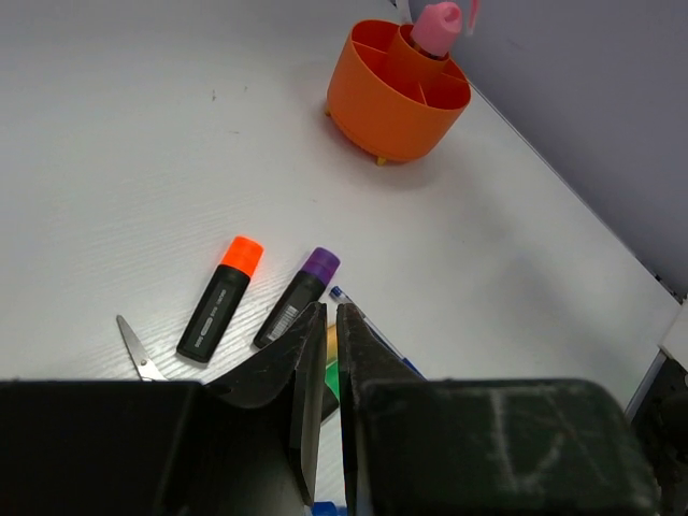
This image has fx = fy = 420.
distance camera to the surface at (290, 165): 0.432 m
the surface at (570, 332) range from camera: 0.464 m
real distance the surface at (570, 332) to the surface at (364, 201): 0.270 m
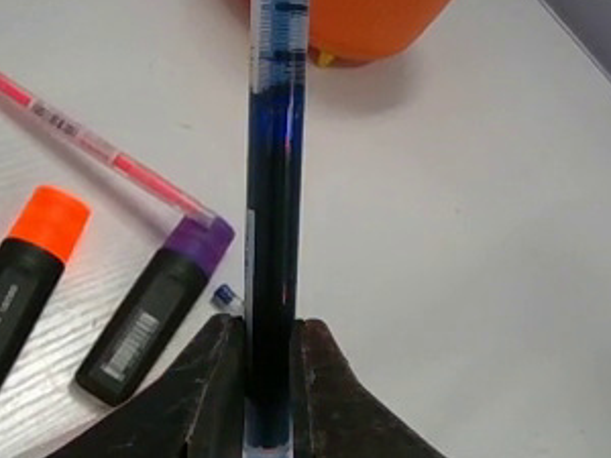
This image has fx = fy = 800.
distance camera to the surface at (68, 94): 0.396 m
the surface at (398, 442) range from camera: 0.086 m
real distance the surface at (68, 94) to the surface at (168, 196): 0.079 m
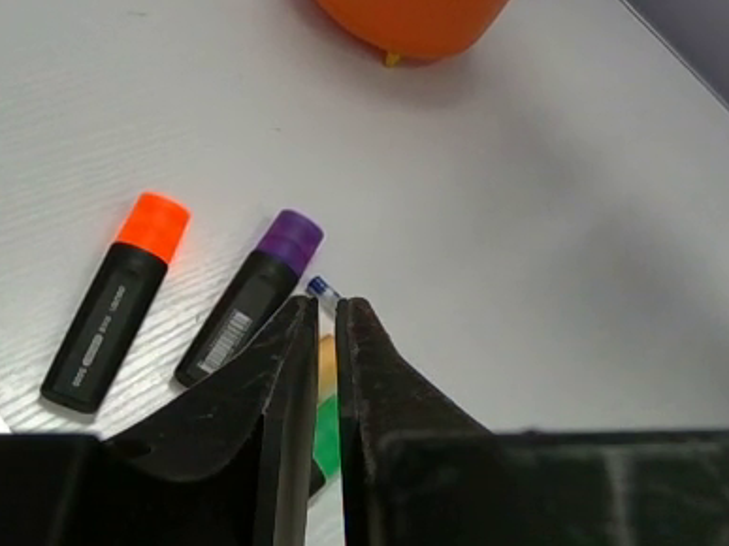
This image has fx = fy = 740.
distance camera to the surface at (113, 59): 0.395 m
the surface at (353, 64) range from camera: 0.475 m
real distance the surface at (264, 341) to the surface at (631, 144): 0.510 m
